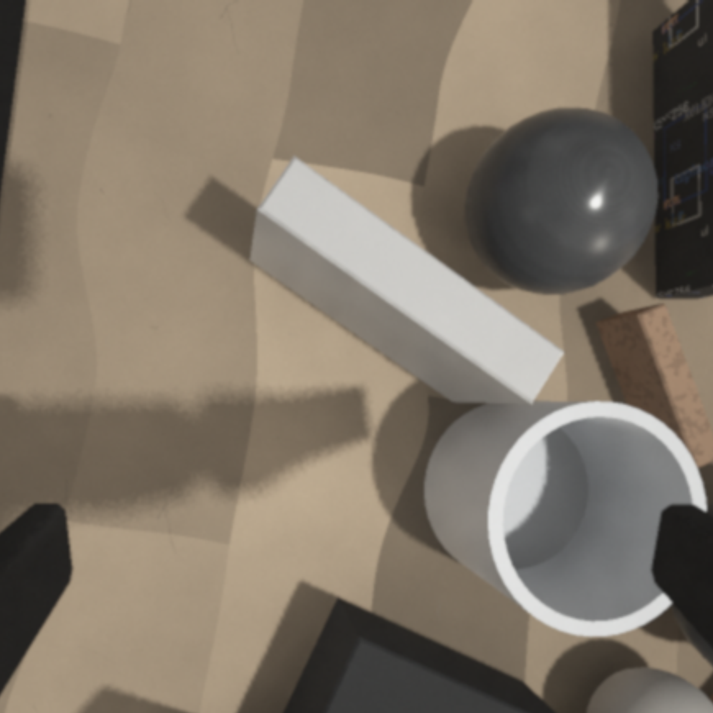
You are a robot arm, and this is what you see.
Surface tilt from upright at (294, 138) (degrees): 90
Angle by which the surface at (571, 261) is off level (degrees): 52
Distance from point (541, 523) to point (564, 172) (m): 0.12
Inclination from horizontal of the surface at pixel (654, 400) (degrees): 90
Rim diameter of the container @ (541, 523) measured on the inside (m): 0.06
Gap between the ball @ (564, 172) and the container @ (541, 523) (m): 0.03
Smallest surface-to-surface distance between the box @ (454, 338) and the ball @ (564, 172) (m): 0.02
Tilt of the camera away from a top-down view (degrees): 12
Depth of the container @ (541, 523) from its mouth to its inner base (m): 0.05
